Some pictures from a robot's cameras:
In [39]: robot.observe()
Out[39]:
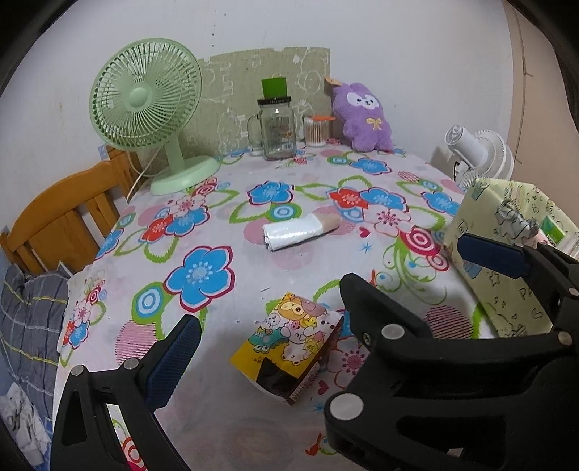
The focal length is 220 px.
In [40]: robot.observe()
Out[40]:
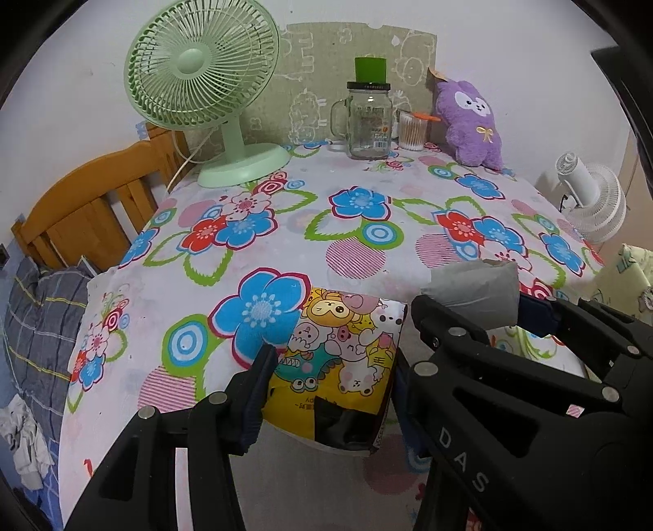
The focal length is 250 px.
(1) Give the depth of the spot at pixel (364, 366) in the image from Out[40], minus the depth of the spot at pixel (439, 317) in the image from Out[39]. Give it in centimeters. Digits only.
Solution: -6.3
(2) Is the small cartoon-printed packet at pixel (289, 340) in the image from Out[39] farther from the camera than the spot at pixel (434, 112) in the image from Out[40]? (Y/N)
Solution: N
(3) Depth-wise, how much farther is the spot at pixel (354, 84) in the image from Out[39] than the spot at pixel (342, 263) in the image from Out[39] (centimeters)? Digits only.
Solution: 24.8
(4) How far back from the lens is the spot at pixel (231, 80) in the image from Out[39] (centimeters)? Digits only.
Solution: 42.1
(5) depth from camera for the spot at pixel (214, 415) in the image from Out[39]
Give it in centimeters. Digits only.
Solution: 12.3
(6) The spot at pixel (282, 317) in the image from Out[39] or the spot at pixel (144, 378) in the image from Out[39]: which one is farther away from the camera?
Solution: spot at pixel (282, 317) in the image from Out[39]
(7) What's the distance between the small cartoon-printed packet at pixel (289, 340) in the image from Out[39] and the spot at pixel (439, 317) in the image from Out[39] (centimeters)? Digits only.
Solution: 13.7
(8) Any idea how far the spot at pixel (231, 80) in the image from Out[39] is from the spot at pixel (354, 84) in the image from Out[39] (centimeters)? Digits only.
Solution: 33.2
